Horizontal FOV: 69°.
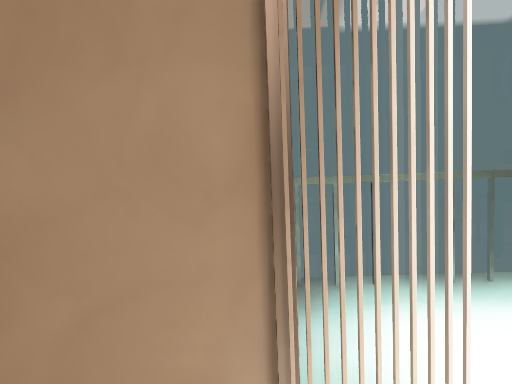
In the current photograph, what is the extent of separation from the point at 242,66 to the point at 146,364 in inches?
34.97

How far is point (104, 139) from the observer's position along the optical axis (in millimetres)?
1032

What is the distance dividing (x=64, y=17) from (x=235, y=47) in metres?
0.473

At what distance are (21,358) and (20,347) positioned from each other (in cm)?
3.3

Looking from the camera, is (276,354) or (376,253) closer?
(376,253)

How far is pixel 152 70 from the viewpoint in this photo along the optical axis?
3.323 feet

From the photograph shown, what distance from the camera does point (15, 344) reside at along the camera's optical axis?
3.573 ft

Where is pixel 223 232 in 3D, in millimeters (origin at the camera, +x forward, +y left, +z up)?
(1041, 91, -113)

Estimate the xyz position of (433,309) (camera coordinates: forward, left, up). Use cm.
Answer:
(94.6, -45.1, -29.9)

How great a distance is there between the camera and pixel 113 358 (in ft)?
3.549

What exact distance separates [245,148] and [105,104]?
40.5cm

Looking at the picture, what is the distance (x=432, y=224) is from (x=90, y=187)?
91.8 cm

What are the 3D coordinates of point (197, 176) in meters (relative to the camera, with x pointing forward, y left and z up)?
(1.031, 0.162, 0.043)

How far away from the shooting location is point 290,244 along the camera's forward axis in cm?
94.6

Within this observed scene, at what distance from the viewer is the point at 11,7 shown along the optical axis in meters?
1.013

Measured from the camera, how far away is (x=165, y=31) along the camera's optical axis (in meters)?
1.003

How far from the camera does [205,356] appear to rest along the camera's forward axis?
1071 mm

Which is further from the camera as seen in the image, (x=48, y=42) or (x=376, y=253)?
(x=48, y=42)

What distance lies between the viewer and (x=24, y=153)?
104.4cm

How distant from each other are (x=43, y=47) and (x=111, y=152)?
33.8 cm
